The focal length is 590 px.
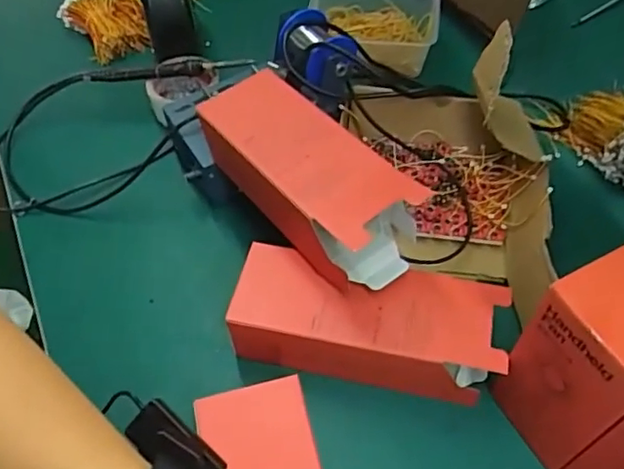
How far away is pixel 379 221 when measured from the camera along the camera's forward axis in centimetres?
52.2

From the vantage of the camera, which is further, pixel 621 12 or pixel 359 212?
pixel 621 12

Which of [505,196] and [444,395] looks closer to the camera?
[444,395]

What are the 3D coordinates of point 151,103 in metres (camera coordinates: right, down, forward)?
(-0.196, -0.161, 0.720)

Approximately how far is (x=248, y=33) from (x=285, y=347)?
0.528m

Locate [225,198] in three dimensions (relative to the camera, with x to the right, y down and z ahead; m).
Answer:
(-0.096, -0.040, 0.651)

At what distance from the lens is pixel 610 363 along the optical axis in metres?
0.356

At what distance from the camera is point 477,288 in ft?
1.689

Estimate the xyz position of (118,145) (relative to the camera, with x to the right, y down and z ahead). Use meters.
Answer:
(-0.240, -0.111, 0.729)

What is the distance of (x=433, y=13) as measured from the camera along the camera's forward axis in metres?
0.796

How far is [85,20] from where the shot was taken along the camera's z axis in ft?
2.654

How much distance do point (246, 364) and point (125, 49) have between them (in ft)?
1.646

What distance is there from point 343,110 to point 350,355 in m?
0.282

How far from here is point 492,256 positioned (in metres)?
0.594

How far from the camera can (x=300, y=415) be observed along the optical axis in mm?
446

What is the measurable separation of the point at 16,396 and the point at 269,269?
252 millimetres

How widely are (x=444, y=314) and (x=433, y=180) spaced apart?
0.184m

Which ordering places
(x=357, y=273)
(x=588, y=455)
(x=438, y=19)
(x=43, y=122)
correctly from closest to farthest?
(x=588, y=455)
(x=357, y=273)
(x=43, y=122)
(x=438, y=19)

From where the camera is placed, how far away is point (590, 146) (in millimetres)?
668

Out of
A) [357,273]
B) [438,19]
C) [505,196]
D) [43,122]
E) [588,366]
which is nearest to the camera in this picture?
[588,366]

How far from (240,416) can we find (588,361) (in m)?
0.250

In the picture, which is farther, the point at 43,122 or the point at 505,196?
the point at 43,122

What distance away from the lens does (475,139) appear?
2.141 feet
